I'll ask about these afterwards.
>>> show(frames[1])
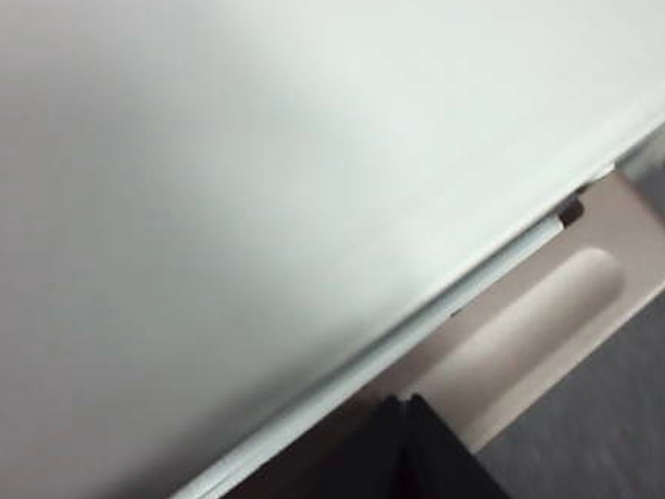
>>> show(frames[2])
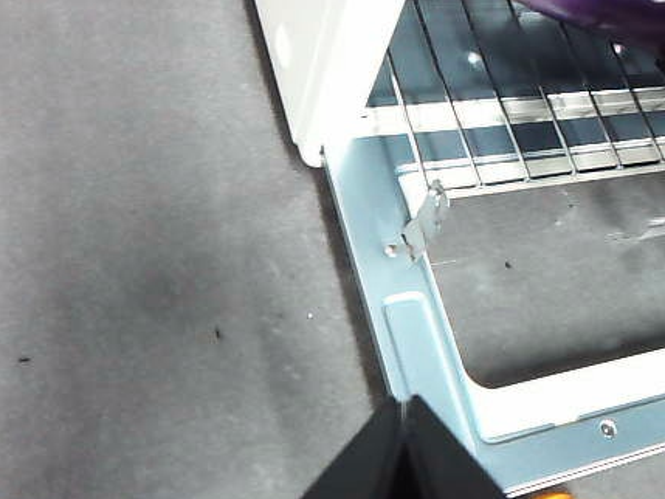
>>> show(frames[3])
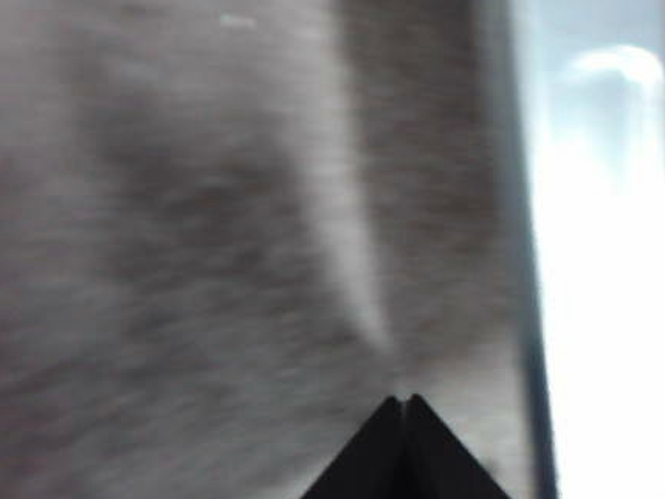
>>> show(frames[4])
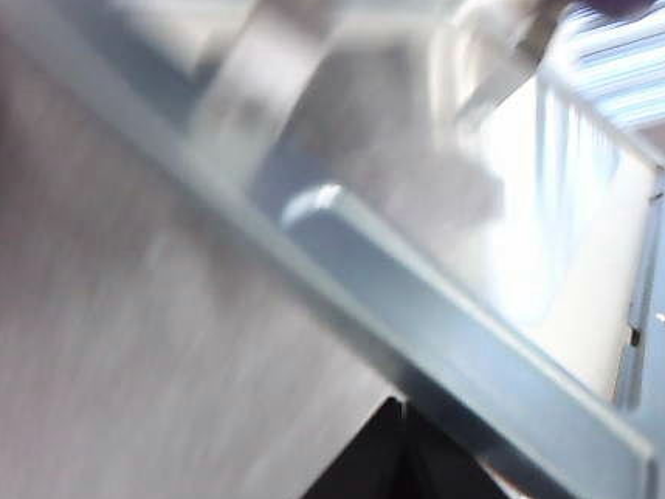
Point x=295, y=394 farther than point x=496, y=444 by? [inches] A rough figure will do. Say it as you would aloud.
seven inches

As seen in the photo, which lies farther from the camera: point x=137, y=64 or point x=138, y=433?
point x=138, y=433

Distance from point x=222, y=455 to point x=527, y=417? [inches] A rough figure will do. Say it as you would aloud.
six inches

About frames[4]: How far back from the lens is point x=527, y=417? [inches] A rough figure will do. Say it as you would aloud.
four inches

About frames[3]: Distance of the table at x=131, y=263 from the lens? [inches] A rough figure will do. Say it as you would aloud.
four inches

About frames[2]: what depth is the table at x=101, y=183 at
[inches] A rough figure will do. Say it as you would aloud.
thirteen inches

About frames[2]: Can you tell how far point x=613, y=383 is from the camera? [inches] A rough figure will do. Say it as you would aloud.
eleven inches

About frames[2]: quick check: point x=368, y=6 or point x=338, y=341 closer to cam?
point x=368, y=6

